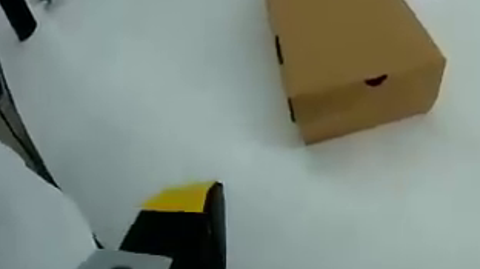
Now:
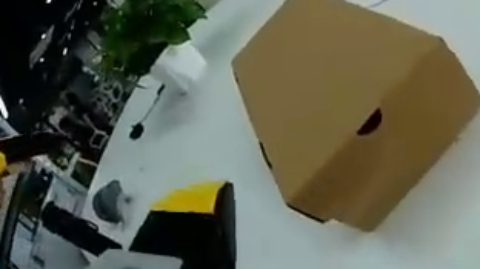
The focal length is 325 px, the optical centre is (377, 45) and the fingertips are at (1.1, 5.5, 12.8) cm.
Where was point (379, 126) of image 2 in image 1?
[379, 85]
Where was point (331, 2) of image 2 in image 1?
out of view
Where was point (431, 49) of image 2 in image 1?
[437, 62]
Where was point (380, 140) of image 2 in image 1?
[369, 92]
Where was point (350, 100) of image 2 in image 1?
[367, 57]
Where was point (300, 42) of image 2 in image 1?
out of view
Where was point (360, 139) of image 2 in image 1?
[363, 85]
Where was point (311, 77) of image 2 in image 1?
[340, 16]
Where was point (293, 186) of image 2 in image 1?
[299, 89]
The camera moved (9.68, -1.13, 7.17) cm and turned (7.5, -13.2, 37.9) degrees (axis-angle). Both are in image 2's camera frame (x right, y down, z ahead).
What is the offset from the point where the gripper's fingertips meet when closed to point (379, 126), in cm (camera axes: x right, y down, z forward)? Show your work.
In image 1: (379, 85)
Lens distortion: small
Without the rotation = (379, 85) rotated by (-7.5, 13.2, -37.9) degrees = (491, 93)
Disparity in x = 491 - 379 = 112 px
Pixels from centre = 491 - 377 = 114 px
Depth = (focal length · move right - pixels from centre · move ahead) / disparity = (325 · 9.68 - 114 · 7.17) / 112 = (3146 - 817.38) / 112 = 2328.62 / 112 = 20.8 cm
Right of the camera = (x - centre x) · depth / focal length = (379 - 377) · 20.8 / 325 = 0.1 cm
Down from the camera = (y - centre y) · depth / focal length = (126 - 45) · 20.8 / 325 = 5.2 cm
From the fingertips = (right, down, depth) - fingertips = (0.1, 5.2, 20.8) - (1.1, 5.5, 12.8) = (-1.0, -0.3, 8.0) cm
Is that point where the fingertips would close? no
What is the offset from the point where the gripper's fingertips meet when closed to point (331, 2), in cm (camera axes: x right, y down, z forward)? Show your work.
In image 1: out of view, so can't triangulate
Depth by eye ≈ 36.1 cm
Right of the camera ≈ -5.2 cm
Down from the camera ≈ -4.9 cm
From the fingertips = (right, down, depth) - fingertips = (-5.2, -4.9, 36.1) - (1.1, 5.5, 12.8) = (-6.3, -10.4, 23.3) cm
Is that point where the fingertips would close? no
